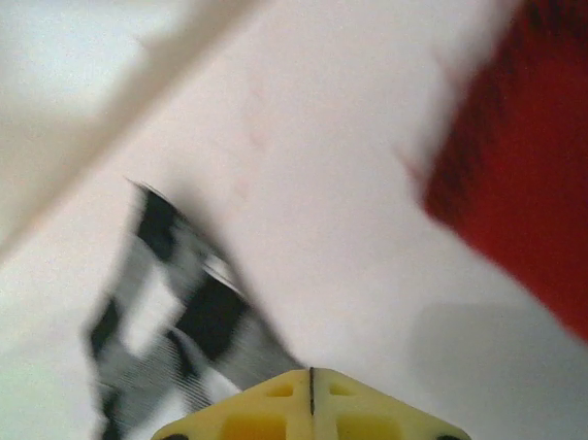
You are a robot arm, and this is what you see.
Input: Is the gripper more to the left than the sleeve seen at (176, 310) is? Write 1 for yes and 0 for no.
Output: 0
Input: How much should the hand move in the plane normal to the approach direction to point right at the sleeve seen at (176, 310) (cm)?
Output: 6.0 cm left, 3.3 cm down
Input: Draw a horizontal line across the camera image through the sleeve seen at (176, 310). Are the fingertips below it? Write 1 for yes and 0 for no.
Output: 1
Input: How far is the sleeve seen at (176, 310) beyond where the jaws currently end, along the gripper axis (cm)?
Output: Approximately 7.7 cm
